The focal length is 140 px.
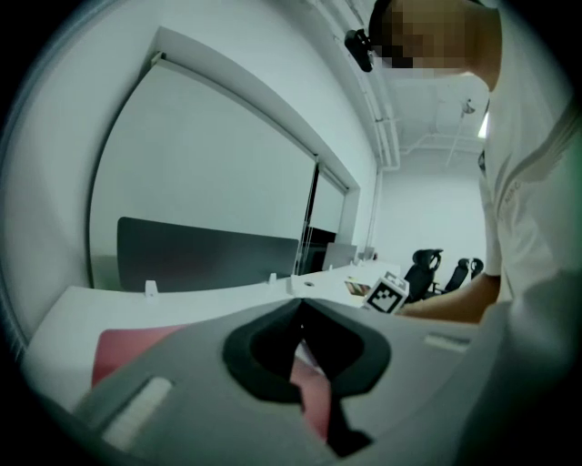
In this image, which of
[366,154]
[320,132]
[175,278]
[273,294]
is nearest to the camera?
[175,278]

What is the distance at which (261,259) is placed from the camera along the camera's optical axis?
2.198 ft

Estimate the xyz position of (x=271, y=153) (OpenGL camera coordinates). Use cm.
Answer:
(-16.3, 52.3, -83.4)

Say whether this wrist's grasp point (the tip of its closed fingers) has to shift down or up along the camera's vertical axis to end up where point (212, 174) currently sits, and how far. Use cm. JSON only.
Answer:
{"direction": "up", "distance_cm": 34.1}

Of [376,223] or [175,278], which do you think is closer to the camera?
[175,278]

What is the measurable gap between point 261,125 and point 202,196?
1.898 ft

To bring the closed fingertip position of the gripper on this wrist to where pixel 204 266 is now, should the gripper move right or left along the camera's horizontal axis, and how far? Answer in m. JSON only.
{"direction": "left", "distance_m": 0.364}

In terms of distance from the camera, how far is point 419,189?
7.362 feet

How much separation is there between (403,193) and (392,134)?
52.38 inches

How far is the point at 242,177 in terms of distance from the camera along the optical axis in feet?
2.360

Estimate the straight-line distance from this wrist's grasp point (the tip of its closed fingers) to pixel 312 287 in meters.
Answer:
0.730

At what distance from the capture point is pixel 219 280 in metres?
0.523

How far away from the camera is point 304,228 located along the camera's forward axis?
4.076ft

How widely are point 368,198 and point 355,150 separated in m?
0.978

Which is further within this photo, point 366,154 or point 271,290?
point 366,154

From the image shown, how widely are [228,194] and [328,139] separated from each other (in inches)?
36.96

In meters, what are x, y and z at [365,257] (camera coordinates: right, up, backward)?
(1.215, -0.444, -2.246)

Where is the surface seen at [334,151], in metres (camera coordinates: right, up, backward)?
(0.347, 0.730, -1.120)

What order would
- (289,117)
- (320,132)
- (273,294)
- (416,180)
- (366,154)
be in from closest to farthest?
1. (273,294)
2. (289,117)
3. (320,132)
4. (366,154)
5. (416,180)

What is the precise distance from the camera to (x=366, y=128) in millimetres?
1842

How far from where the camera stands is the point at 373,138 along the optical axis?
80.10 inches

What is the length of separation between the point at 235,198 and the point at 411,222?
314.1 centimetres

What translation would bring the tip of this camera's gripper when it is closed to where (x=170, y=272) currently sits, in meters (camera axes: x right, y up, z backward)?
(-0.449, -0.090, -0.264)

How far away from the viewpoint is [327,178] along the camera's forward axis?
4.868ft

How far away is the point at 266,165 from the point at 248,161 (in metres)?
0.132

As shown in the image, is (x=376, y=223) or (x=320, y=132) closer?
(x=320, y=132)

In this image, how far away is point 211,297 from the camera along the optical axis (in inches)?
17.94
